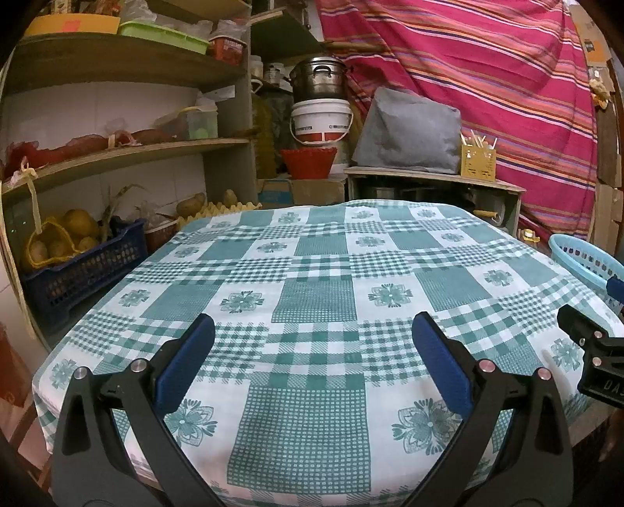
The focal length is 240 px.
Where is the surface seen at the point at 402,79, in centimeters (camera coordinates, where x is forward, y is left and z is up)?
(97.2, -47.5, 88.9)

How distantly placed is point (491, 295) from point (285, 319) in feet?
0.761

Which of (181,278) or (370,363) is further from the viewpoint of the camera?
(181,278)

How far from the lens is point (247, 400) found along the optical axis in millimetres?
136

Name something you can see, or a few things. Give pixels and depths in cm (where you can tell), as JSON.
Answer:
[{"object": "white bucket", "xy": [322, 121], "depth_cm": 100.8}, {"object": "metal pot", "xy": [318, 78], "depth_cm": 92.3}, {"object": "bench", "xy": [320, 273], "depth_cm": 30.2}, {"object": "striped pink cloth", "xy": [488, 78]}]

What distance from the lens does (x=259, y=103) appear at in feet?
3.100

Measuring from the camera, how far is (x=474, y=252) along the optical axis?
12.77 inches

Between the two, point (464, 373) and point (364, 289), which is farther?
point (364, 289)

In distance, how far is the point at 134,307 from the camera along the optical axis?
0.232 m

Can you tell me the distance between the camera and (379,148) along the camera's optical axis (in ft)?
3.331

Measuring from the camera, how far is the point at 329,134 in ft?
3.386

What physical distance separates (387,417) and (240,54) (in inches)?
41.68

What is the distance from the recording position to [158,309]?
0.234m

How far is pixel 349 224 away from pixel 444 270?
0.768ft

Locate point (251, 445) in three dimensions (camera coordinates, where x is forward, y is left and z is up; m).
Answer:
(0.103, 0.036, -0.117)

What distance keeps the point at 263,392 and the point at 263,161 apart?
1.017 meters

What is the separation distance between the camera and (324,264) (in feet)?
1.067

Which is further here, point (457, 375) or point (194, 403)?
point (194, 403)
